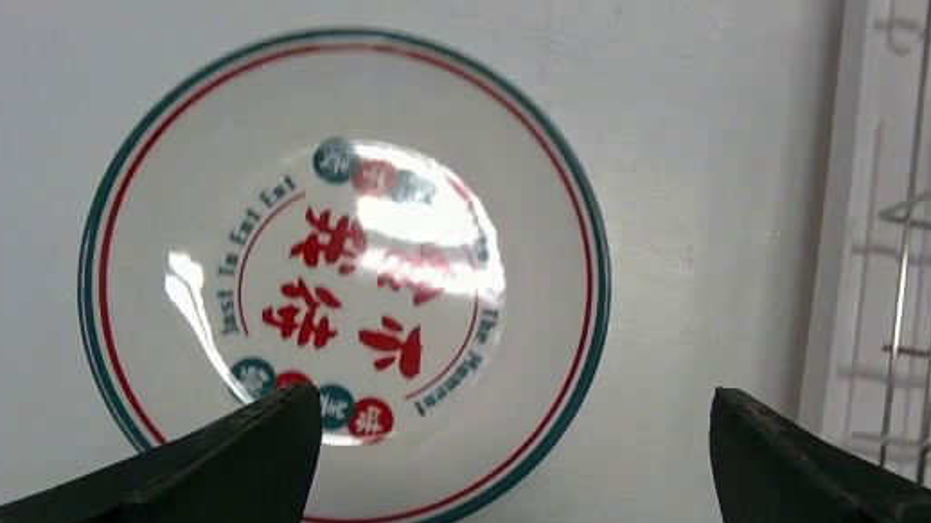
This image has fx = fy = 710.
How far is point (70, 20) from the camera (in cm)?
29.3
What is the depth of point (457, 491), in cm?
27.5
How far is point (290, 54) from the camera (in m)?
0.275
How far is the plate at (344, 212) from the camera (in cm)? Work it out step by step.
Physical size ≈ 20.0 cm
Edges: (120, 151), (580, 403)
Size in pixels = √((580 - 120)² + (403 - 151)²) = 525 px
Distance = focal length · physical size / size in pixels = 710 · 20.0 / 525 = 27.0 cm
